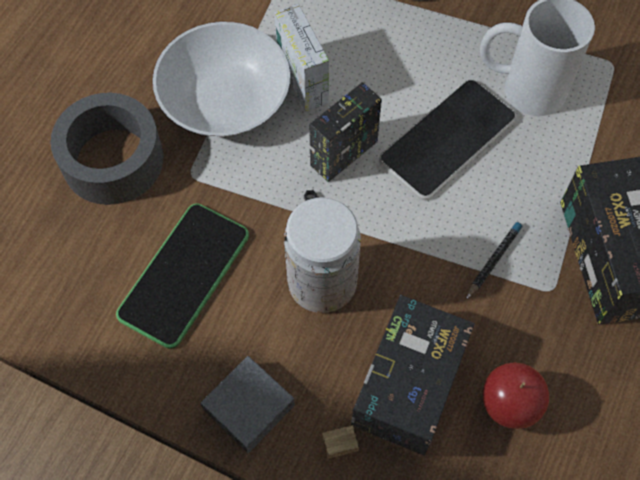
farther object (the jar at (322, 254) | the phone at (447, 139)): The phone.
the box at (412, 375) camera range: 82.5 centimeters.
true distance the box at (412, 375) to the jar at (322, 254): 13.6 centimeters.
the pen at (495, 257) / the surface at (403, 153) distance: 14.9 centimeters.
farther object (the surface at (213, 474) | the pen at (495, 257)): The surface at (213, 474).
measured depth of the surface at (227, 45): 102.8 centimeters.
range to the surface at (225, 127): 99.7 centimeters.
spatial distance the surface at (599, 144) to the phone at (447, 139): 16.4 centimeters.
